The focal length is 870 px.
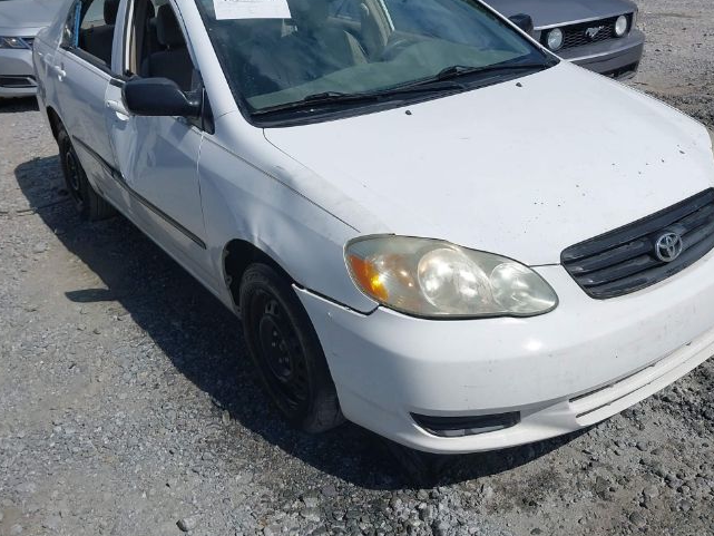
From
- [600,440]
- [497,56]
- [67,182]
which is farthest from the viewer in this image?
[67,182]

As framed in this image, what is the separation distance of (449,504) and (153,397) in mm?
1493

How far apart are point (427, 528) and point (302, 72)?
1.93m

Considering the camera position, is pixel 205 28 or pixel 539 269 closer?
pixel 539 269

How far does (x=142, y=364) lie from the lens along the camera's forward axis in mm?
4156

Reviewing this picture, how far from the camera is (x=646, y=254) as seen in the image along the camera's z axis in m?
2.89

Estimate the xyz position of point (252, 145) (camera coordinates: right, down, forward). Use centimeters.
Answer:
(-40, -47, 332)

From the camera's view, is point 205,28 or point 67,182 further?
point 67,182

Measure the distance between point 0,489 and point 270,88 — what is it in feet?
6.19

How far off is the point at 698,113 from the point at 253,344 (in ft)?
15.7

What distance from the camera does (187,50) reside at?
388 cm

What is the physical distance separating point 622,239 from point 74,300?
2994 millimetres

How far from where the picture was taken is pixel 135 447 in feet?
11.7

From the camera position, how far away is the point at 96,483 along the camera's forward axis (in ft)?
11.1

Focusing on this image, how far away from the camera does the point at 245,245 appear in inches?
134

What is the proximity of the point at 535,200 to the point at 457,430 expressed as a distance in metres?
0.81

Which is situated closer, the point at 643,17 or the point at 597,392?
the point at 597,392

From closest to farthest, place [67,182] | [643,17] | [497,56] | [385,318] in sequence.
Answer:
[385,318]
[497,56]
[67,182]
[643,17]

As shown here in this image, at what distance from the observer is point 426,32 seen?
13.8 ft

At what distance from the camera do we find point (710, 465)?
3113 mm

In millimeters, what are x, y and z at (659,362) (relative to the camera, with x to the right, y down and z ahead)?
(1050, 328, 2982)

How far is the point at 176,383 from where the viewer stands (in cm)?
397

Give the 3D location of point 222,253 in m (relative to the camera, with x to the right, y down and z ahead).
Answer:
(-0.55, -0.06, 3.56)
